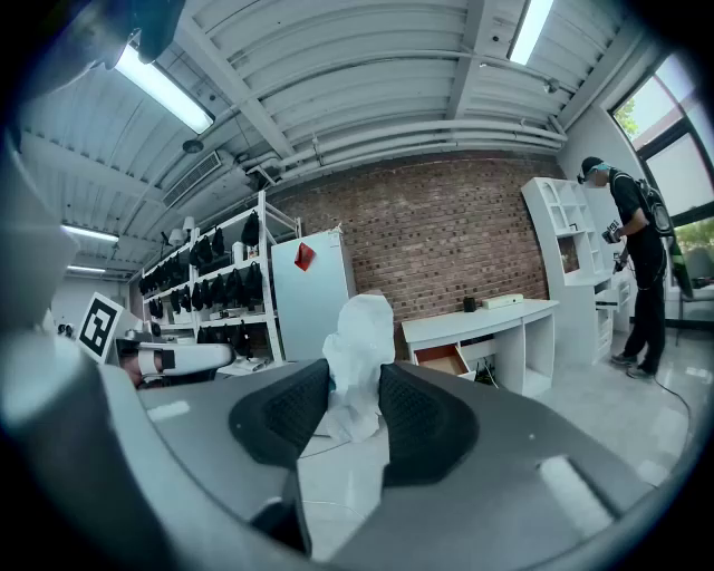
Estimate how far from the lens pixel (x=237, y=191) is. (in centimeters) 173.8 cm from the camera.
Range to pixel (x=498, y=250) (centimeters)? That's 142.1 cm.
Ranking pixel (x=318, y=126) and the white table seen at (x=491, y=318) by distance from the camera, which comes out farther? That's pixel (x=318, y=126).
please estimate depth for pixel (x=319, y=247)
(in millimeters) The camera is 1105 mm from pixel (x=319, y=247).
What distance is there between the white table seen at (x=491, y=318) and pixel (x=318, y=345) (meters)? Somewhere around 1.233 m.
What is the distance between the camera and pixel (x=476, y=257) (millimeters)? Around 1470 mm.
